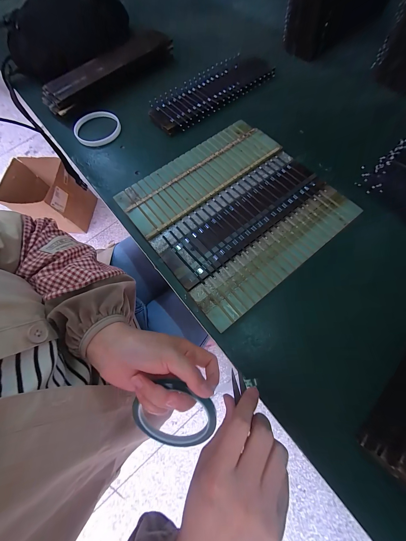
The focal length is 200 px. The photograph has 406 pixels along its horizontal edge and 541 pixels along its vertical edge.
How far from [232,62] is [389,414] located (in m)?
0.626

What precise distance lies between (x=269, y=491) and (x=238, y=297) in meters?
0.168

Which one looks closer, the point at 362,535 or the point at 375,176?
the point at 375,176

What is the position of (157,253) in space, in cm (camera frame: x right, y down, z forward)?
(-6.4, -2.3, 27.6)

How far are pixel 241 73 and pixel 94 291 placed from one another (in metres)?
0.480

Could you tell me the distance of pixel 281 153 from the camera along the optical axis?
32.2 cm

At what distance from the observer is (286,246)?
269 mm

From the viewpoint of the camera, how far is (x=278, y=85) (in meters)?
0.383

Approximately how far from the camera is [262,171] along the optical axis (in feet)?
1.037

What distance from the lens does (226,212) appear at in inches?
11.51

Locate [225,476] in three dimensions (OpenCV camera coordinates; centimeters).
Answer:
(1.7, 15.8, 15.1)

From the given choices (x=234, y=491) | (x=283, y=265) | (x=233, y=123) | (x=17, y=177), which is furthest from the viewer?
(x=17, y=177)

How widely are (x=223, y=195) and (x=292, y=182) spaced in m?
0.109

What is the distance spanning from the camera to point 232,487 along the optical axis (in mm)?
148

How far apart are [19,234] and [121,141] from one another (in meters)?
0.232

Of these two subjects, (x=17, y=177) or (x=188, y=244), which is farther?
(x=17, y=177)

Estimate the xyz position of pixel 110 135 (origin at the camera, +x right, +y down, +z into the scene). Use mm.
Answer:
(-167, -243, 354)

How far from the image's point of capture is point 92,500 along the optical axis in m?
0.228

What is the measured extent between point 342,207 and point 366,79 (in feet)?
0.951

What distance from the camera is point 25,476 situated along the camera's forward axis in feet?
0.455

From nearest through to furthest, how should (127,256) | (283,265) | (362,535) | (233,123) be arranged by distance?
(283,265) < (233,123) < (127,256) < (362,535)

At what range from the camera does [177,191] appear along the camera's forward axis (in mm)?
302

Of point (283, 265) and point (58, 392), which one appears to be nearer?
point (58, 392)
